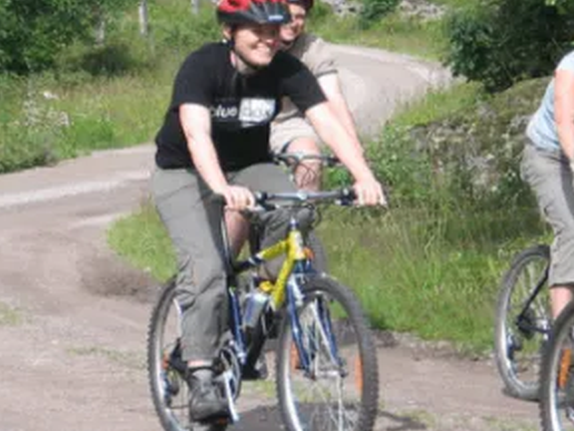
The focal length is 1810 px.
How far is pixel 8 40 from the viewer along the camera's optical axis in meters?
40.7

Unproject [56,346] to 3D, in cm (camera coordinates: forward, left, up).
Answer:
(1086, 136, -77)

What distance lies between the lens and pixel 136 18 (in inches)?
2504

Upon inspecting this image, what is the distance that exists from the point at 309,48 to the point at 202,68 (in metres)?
2.38

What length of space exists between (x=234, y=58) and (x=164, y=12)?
2398 inches

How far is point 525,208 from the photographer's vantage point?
1478 centimetres

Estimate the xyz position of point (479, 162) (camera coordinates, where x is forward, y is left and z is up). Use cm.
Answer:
(1709, -182, 50)

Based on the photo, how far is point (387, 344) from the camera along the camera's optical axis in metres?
10.8

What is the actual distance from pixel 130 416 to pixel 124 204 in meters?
12.3

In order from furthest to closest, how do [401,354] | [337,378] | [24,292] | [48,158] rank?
[48,158] → [24,292] → [401,354] → [337,378]

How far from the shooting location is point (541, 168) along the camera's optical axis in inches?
356

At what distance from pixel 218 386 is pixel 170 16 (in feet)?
194

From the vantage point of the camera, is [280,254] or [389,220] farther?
[389,220]

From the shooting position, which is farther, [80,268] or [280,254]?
[80,268]

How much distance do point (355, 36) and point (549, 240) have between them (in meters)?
52.9

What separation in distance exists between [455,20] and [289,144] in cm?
2284

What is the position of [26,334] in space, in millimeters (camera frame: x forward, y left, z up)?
(11404, 1613, -735)

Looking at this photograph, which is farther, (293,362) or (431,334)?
(431,334)

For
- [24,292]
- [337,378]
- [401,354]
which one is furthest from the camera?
[24,292]

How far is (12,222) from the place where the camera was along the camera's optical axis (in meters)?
18.5

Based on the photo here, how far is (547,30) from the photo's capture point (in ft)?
103

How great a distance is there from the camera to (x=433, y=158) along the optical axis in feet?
56.8

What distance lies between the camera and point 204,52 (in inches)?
300
